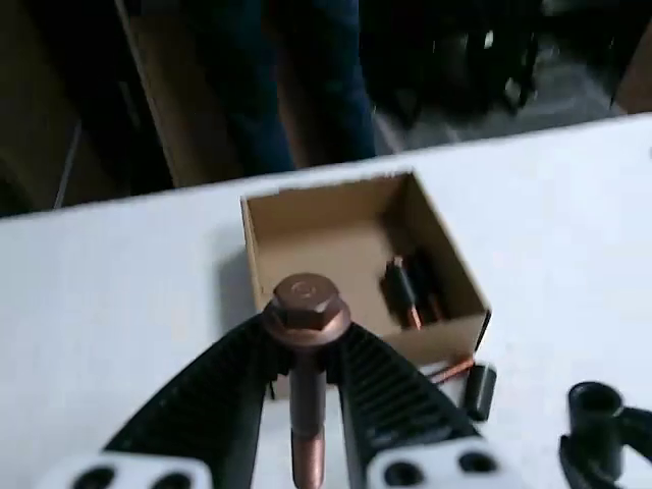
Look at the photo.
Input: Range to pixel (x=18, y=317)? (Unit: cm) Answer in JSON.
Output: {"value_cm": 38.5}
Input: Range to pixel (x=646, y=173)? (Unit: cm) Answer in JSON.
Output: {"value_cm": 48.2}
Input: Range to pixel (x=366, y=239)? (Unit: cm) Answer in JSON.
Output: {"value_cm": 43.1}
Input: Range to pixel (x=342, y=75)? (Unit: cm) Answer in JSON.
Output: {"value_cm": 117.7}
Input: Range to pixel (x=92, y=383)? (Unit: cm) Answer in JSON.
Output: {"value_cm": 34.0}
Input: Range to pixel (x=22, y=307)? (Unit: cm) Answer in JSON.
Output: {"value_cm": 39.2}
